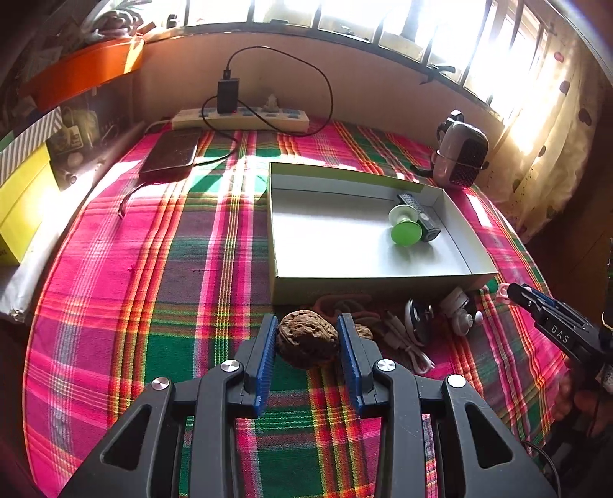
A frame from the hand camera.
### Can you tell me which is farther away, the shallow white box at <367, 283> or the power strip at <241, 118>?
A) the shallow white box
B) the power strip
B) the power strip

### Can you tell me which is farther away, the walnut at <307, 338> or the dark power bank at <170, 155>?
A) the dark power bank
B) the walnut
A) the dark power bank

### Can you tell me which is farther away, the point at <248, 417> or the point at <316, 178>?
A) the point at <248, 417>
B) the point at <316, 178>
B) the point at <316, 178>

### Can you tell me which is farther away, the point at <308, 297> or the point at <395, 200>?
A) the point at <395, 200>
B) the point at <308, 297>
A) the point at <395, 200>

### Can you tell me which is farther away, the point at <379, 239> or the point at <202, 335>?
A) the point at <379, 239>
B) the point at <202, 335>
A) the point at <379, 239>

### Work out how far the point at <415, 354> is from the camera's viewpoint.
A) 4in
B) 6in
B) 6in

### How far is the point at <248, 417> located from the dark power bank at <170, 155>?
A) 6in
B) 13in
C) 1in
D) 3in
B) 13in

